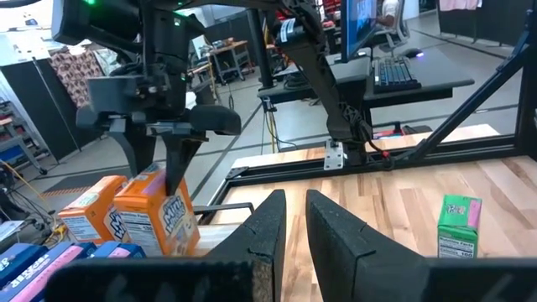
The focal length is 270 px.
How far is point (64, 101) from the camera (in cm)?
462.7
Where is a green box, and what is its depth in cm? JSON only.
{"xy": [461, 206], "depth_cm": 35.1}
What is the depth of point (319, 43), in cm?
49.2
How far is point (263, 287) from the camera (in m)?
0.04
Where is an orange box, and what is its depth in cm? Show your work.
Pixel: (157, 214)
Endpoints: (126, 230), (190, 200)
Size in the image = sqrt((190 - 126)^2 + (230 - 200)^2) = 71 px
Physical size: about 8.2 cm
Depth = focal length * physical size / size in the image = 270 * 8.2 / 71 = 31.2 cm
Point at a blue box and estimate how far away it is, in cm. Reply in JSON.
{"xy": [18, 258], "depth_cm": 24.2}
